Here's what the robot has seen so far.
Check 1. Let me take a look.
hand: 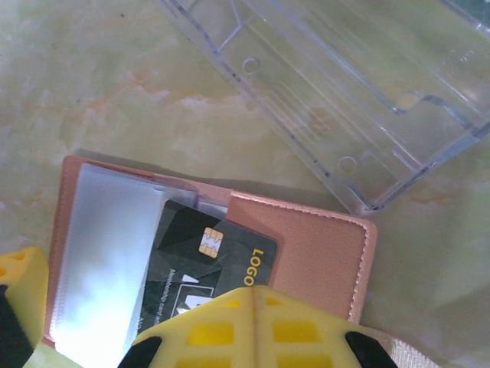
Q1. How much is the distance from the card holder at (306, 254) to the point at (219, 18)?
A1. 4.6 inches

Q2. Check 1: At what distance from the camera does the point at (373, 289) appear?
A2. 4.4 inches

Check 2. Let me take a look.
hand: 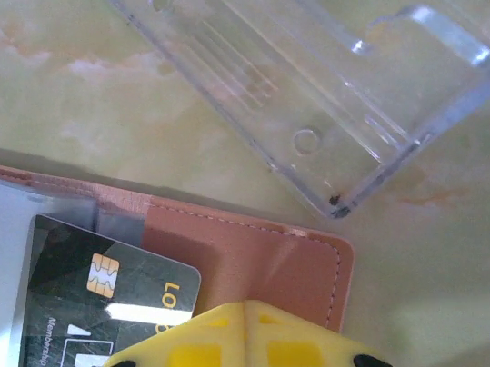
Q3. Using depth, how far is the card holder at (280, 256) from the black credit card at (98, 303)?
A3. 2.1 inches

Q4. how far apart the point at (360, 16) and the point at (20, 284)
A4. 4.9 inches

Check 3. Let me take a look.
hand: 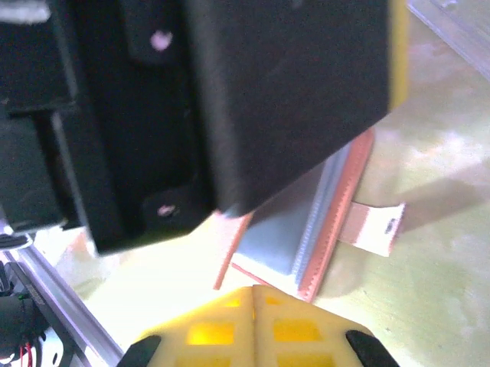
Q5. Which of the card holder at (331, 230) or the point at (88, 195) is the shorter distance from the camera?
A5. the point at (88, 195)

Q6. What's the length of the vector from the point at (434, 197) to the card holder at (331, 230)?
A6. 2.0 inches

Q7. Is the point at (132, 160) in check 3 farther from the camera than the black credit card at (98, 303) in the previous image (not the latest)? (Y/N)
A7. N

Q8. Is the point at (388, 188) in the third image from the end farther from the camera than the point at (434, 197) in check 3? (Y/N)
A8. N

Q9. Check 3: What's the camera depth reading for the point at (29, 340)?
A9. 12.1 inches

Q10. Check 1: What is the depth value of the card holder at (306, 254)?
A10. 4.8 inches

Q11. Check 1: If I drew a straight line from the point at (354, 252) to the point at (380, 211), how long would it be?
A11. 0.7 inches

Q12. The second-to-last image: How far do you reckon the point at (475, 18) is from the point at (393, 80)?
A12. 0.9 inches

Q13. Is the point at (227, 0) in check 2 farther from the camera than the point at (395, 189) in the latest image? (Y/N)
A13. N

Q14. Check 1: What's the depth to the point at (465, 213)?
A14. 4.1 inches

